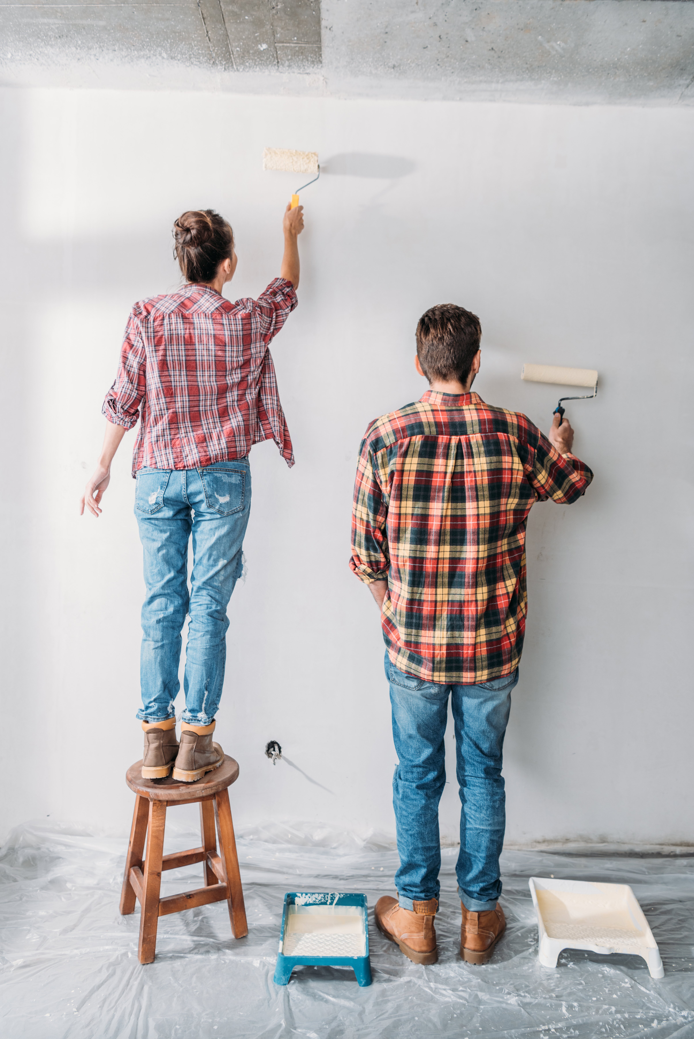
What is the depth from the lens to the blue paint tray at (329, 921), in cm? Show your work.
Edge pixels: (280, 938), (368, 938)
True span across the line of sight ≈ 21.7 cm
Apparent span = 368 − 280 = 88 px
Focal length ≈ 640 px
Depth = focal length × true span / apparent span = 640 × 21.7 / 88 = 157.8 cm
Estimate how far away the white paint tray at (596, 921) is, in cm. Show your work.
Edge pixels: (529, 878), (663, 976)
True span across the line of sight ≈ 43.2 cm
Apparent span = √((663 − 529)² + (976 − 878)²) = 166 px
Depth = focal length × true span / apparent span = 640 × 43.2 / 166 = 166.6 cm
